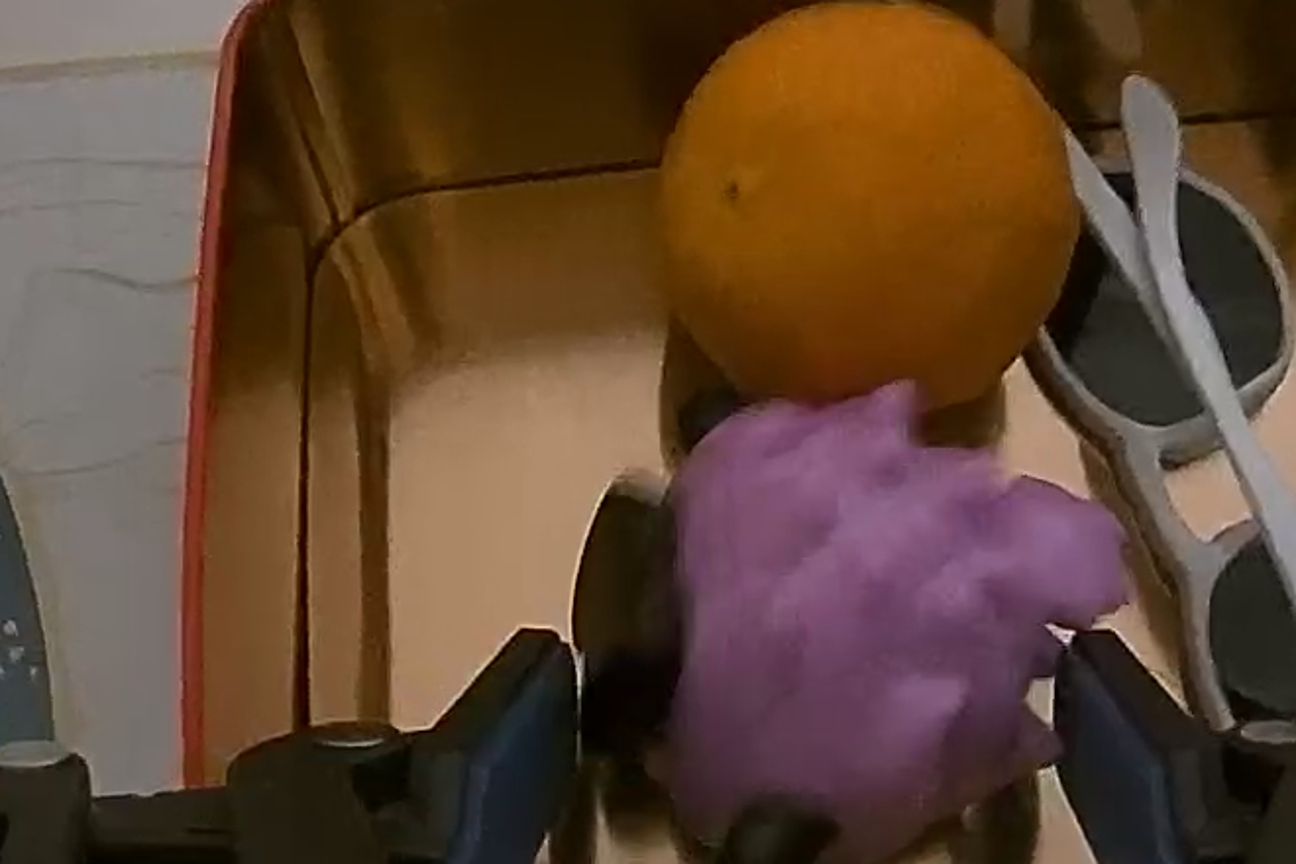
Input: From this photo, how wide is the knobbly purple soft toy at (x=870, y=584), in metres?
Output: Approximately 0.037 metres.
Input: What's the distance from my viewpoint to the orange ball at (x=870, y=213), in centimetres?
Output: Approximately 15.8 centimetres.
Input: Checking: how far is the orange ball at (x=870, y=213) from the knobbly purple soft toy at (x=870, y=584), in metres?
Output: Approximately 0.041 metres.
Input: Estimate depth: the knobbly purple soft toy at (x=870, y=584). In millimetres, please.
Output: Approximately 139 millimetres.
